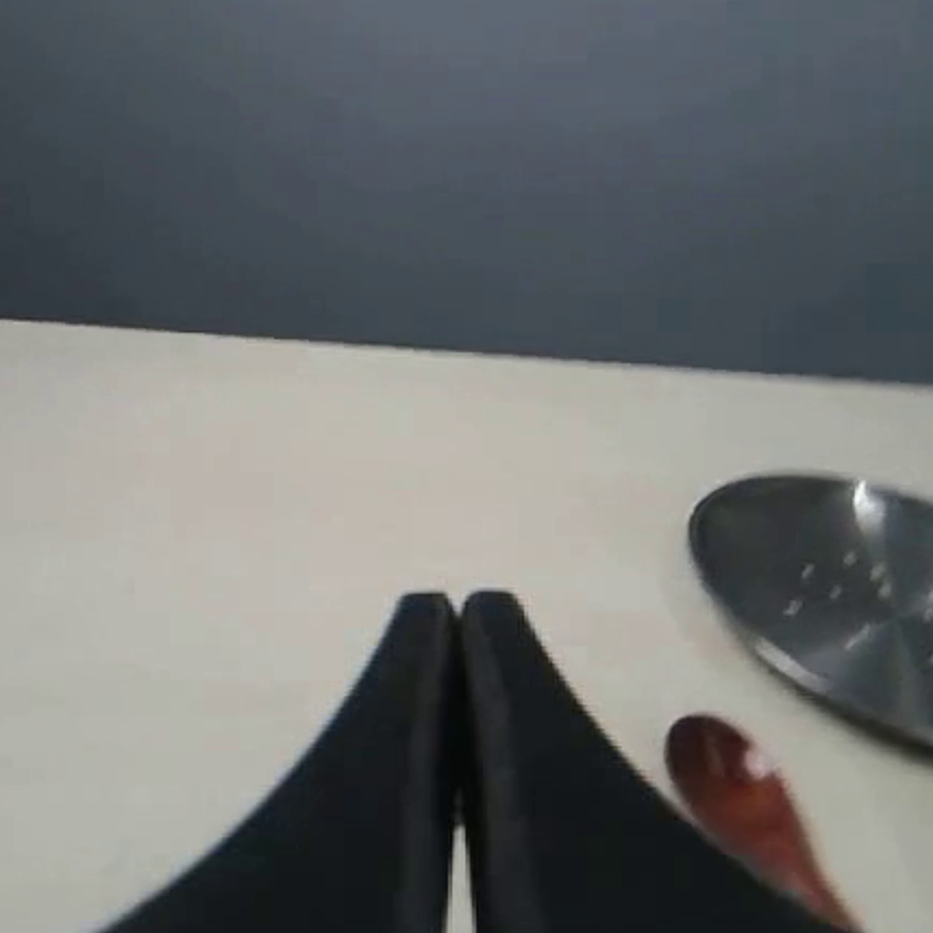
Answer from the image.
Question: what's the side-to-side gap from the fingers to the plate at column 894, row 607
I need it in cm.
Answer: Estimate: 21 cm right.

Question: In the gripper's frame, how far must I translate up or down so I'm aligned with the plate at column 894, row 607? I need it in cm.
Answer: Shift 20 cm down.

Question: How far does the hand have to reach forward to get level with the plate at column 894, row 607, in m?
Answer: 0.34 m in the pointing direction.

